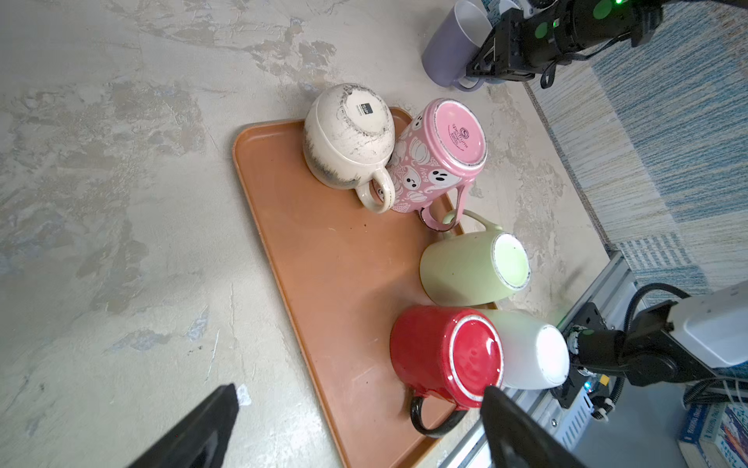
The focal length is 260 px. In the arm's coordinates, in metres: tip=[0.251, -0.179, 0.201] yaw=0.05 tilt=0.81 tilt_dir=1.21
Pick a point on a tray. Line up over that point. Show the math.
Tray: pixel (323, 263)
Going straight down, the gripper lands at: (281, 329)
Gap right in the image ≈ 0.041 m
Gap up in the image ≈ 0.063 m
Image right, in the arm's axes = (cos(yaw), sin(yaw)) = (cos(0.05), sin(0.05)) = (0.999, 0.050)
Image up, in the arm's axes = (-sin(yaw), cos(yaw)) = (-0.050, 0.999)
Move = gap right × image right + gap up × image up = 0.041 × (0.999, 0.050) + 0.063 × (-0.050, 0.999) = (0.038, 0.065) m
Goal = tip + move = (0.251, -0.179) + (0.038, 0.065) = (0.289, -0.114) m
Length of the move = √(0.038² + 0.065²) = 0.075 m
Lined up before moving (within 0.02 m)? 0.075 ≥ 0.02, so no
